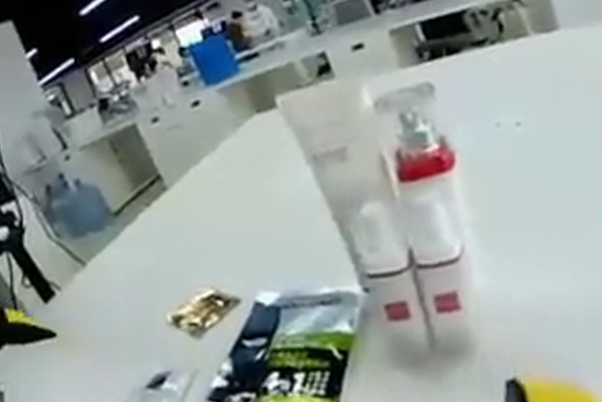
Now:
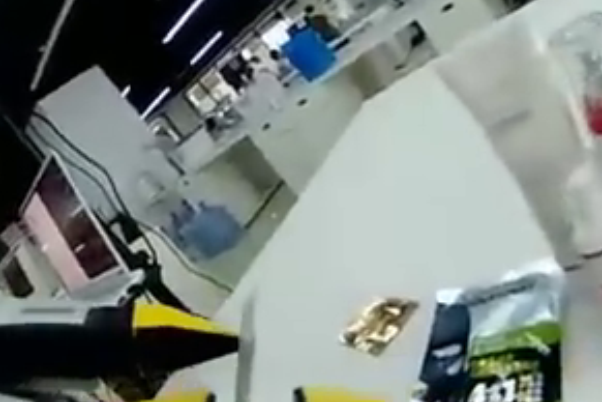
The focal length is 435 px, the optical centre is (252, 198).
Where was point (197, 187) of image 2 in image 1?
[76, 164]
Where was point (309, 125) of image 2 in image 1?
[196, 127]
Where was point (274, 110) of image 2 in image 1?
[166, 106]
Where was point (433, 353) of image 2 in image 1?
[242, 342]
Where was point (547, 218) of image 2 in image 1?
[349, 242]
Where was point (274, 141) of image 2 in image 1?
[159, 135]
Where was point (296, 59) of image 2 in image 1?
[202, 60]
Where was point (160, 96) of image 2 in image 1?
[62, 65]
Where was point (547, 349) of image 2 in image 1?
[338, 353]
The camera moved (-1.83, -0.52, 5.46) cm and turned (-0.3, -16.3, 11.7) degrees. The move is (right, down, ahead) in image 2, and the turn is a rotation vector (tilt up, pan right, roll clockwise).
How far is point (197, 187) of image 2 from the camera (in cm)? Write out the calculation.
Match in image 1: (76, 164)
Lens distortion: too large to triangulate
Estimated depth ~ 393.2 cm
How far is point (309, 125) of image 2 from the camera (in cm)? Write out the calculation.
Match in image 1: (196, 127)
Lens distortion: small
Corrected for the turn = (196, 127) rotated by (0.3, 16.3, -11.7) degrees = (306, 125)
Shift in x = 306 - 309 = -3 px, too small to triangulate
Estimated depth ~ 290.4 cm
